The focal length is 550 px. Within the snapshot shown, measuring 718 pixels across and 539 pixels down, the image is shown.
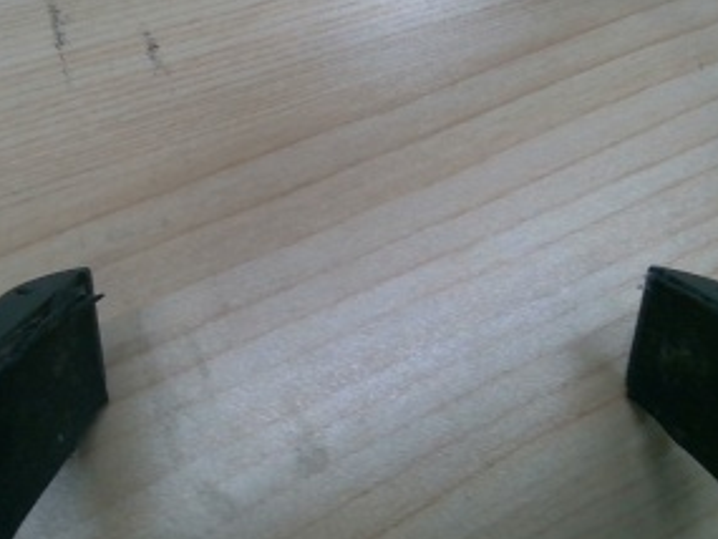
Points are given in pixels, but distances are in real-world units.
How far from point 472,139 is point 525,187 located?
0.62 inches

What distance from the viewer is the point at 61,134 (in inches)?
4.54

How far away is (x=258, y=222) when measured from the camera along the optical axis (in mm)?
109

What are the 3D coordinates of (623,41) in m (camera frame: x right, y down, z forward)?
(0.064, -0.056, 0.138)

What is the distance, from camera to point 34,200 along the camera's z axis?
0.11m

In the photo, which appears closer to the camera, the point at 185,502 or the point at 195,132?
the point at 185,502

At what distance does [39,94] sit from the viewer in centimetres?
11.9

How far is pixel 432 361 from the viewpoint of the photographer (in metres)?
0.10

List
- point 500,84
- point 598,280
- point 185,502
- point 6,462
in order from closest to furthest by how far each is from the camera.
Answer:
point 6,462, point 185,502, point 598,280, point 500,84

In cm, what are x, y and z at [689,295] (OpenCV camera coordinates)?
(4.4, 0.4, 7.8)

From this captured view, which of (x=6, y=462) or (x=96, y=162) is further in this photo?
(x=96, y=162)

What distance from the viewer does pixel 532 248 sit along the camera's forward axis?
0.11m

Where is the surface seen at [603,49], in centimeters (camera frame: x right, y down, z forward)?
(5.9, -5.4, 13.7)

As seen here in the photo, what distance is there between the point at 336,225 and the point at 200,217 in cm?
2.8

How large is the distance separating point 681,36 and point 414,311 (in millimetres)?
102

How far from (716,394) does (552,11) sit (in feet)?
0.35

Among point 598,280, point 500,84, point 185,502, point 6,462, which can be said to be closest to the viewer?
point 6,462

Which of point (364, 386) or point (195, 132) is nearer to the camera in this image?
point (364, 386)

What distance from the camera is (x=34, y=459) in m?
0.07

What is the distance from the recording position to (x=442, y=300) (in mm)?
105

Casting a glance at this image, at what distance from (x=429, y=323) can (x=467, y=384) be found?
12mm

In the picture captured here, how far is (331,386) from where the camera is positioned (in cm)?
9.6

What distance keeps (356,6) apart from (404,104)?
0.112 ft
